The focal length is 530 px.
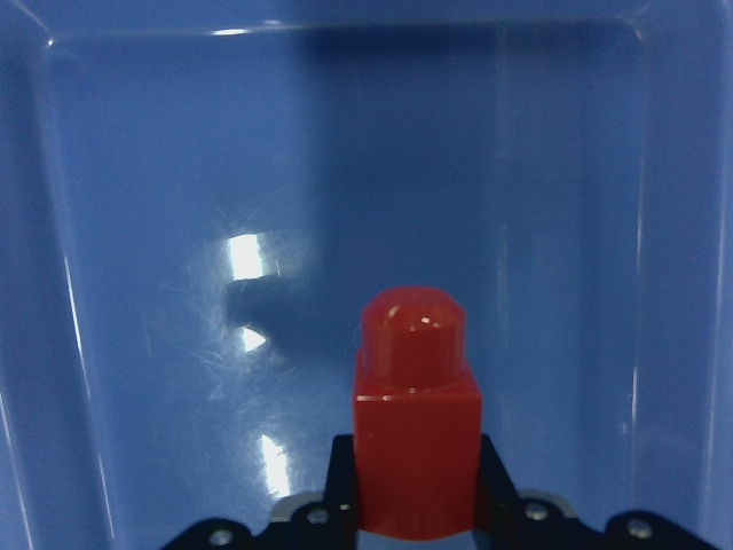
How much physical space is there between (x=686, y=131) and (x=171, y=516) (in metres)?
0.244

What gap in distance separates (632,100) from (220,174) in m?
0.152

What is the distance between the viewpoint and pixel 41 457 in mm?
178

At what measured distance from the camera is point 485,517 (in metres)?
0.123

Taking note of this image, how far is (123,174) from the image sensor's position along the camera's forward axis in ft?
0.593

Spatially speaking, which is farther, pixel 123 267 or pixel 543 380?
pixel 543 380

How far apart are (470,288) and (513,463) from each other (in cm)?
7.6

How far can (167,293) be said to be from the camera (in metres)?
0.190

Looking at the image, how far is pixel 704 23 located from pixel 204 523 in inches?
8.71

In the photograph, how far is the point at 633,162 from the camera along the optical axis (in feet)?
0.653

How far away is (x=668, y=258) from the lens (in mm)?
206

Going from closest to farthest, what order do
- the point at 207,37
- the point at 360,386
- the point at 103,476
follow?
the point at 360,386
the point at 207,37
the point at 103,476

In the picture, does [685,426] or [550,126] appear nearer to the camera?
[550,126]

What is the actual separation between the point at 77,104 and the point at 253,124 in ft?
0.188

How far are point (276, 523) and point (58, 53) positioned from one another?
15.8 centimetres

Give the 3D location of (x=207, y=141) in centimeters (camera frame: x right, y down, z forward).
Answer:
(-5.5, -4.6, 18.2)

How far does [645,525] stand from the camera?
0.346ft

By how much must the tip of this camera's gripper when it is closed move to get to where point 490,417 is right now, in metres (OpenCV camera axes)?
(0.036, -0.001, 0.051)

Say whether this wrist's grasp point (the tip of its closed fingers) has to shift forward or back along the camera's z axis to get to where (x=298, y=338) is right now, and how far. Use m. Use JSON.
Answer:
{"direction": "forward", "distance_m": 0.038}

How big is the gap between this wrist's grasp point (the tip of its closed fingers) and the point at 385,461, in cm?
3.5

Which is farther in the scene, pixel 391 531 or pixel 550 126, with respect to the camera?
pixel 550 126

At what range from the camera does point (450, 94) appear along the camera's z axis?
0.188 meters

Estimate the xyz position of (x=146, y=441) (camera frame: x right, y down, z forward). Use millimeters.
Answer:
(-84, 62, 199)

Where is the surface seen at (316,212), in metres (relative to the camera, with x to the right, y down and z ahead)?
(-0.019, -0.023, 0.191)

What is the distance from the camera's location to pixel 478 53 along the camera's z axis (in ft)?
0.610

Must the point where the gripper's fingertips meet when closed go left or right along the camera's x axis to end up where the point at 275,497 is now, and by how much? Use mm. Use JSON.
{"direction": "left", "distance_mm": 35}

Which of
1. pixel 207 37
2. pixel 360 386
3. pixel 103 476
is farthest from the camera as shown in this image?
pixel 103 476
